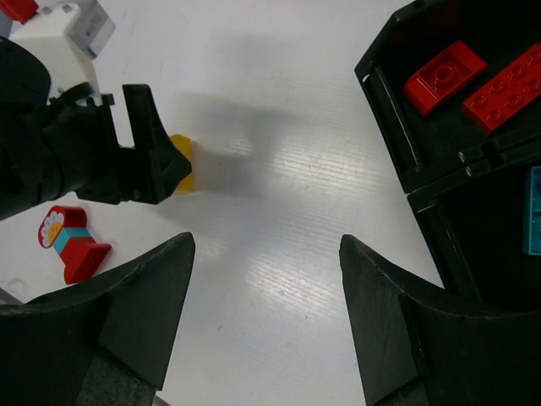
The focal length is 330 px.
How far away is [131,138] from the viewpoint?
17.01 inches

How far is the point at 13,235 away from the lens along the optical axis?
0.519 metres

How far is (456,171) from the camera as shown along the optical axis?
215 millimetres

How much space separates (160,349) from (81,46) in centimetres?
22.5

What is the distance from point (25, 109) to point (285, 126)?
22.8 cm

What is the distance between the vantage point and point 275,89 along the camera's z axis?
0.353m

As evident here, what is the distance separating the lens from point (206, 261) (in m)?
0.370

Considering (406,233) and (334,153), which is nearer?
(406,233)

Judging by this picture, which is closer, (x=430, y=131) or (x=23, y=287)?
(x=430, y=131)

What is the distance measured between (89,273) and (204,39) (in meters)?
0.332

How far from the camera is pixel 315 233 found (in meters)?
0.323

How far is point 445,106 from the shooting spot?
282 millimetres

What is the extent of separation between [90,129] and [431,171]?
0.253 metres

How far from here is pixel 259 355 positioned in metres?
0.336

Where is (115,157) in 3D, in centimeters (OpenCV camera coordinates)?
(-13.0, -3.5, 26.5)

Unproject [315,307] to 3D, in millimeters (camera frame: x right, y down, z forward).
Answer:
(37, 101, 317)

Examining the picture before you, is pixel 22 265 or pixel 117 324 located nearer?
pixel 117 324

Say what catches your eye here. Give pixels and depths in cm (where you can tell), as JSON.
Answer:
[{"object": "cyan brick", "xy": [533, 211]}, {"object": "black tray", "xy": [381, 110], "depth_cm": 27.4}]
